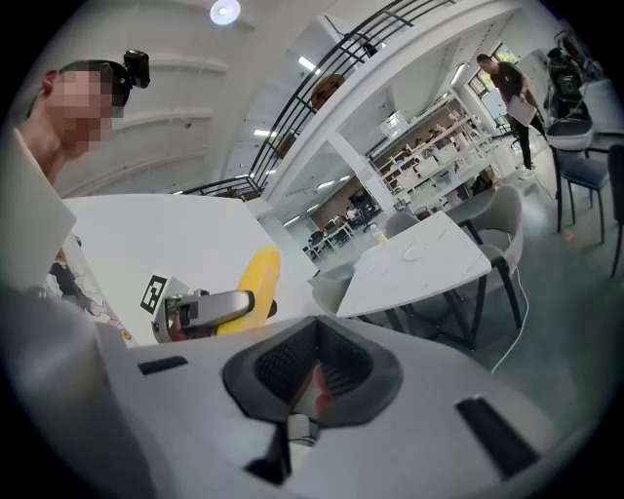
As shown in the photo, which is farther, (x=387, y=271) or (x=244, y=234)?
(x=244, y=234)

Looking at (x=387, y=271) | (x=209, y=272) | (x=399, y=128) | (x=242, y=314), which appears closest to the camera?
(x=242, y=314)

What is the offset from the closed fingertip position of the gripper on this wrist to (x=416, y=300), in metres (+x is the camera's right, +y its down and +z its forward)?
(0.377, 0.142, 0.353)

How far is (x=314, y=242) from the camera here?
5.642 m

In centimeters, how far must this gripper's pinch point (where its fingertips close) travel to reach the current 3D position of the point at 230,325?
8.6

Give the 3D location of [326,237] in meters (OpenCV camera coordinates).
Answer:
(0.420, -0.378, 5.632)

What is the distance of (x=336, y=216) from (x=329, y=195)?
938mm

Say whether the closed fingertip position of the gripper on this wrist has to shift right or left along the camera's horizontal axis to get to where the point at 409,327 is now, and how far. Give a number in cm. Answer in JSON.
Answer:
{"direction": "right", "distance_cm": 81.2}

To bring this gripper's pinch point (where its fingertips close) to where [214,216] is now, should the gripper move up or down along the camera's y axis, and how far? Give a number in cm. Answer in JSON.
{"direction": "up", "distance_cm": 35.0}

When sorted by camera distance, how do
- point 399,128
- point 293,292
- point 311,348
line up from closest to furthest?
point 311,348 → point 293,292 → point 399,128

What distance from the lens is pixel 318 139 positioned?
95.30 inches

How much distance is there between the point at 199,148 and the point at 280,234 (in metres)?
4.104

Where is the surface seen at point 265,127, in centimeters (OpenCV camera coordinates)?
(-163.6, -397.2, 396.2)

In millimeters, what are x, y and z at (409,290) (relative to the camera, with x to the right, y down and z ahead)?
(371, 172, 509)

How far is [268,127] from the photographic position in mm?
4022

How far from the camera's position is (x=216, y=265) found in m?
1.035

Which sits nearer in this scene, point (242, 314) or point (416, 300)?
point (242, 314)

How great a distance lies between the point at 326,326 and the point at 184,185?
267.42 inches

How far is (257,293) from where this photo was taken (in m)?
0.153

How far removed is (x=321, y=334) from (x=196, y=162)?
6.453m

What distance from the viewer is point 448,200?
6.869 feet

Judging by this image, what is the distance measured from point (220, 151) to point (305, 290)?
5068mm

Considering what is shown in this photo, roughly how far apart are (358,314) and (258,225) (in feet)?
4.725

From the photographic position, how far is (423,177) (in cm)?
195.7

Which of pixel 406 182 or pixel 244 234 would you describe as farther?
pixel 406 182

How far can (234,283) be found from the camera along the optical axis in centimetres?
105.8

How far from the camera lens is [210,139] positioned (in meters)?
3.526
